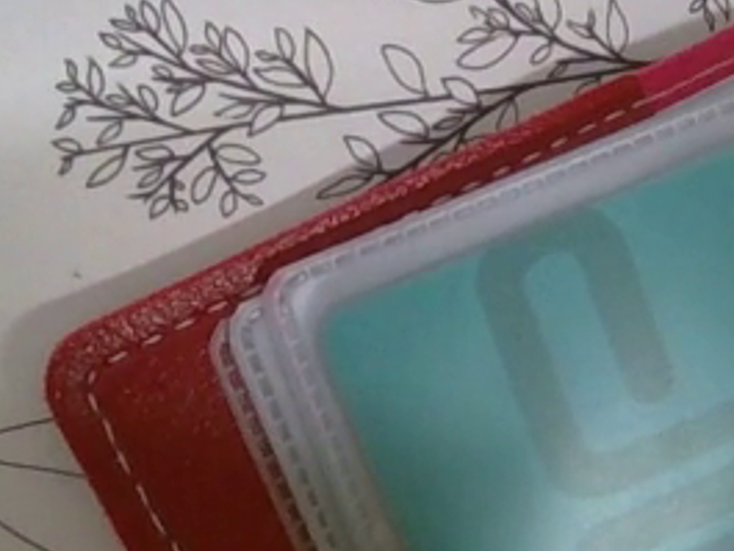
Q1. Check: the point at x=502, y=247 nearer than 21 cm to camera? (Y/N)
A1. Y

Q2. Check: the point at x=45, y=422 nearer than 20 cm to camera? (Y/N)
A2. Y

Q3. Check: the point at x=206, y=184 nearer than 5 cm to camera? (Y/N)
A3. N

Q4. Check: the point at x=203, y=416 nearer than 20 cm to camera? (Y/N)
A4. Y

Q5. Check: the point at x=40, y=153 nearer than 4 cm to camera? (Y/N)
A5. N

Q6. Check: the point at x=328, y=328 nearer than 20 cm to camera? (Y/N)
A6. Y

